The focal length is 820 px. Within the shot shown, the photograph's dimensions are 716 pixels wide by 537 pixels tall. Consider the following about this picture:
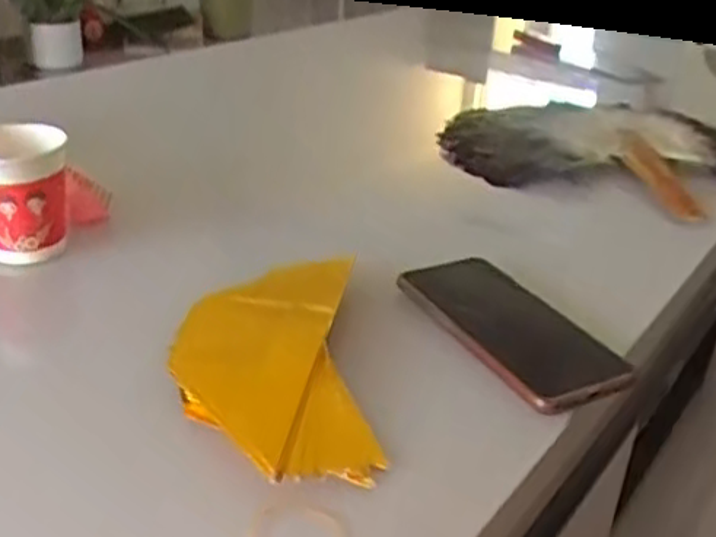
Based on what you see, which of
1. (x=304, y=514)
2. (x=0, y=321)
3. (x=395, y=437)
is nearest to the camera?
(x=304, y=514)

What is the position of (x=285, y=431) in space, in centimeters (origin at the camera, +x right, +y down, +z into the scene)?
(-3.6, 8.1, 41.1)

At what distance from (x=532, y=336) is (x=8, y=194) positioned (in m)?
0.367

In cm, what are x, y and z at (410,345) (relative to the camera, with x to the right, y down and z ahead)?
(3.5, 5.1, 55.0)

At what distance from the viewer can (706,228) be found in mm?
781

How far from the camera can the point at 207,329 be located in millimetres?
479

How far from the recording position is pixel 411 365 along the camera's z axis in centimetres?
54.6

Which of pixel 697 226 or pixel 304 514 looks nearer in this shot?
pixel 304 514

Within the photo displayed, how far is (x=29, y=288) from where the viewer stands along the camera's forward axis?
0.620m

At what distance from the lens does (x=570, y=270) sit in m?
0.925

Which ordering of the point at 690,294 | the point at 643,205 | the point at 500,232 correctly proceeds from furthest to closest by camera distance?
the point at 500,232 → the point at 690,294 → the point at 643,205

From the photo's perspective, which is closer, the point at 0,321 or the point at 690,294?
the point at 0,321

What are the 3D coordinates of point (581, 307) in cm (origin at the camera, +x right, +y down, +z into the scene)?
(26.7, 4.6, 98.2)

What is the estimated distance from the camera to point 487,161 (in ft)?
2.998

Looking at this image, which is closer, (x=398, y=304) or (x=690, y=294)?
(x=398, y=304)

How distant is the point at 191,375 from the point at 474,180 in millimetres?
476

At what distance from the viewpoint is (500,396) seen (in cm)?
48.3

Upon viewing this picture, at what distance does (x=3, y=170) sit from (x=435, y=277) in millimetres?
297

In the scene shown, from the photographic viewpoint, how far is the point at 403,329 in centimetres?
55.8

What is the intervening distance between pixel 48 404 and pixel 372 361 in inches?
9.88

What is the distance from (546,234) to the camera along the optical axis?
0.875m

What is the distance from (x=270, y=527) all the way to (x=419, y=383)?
0.191 m

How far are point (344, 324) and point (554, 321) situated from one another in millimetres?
145
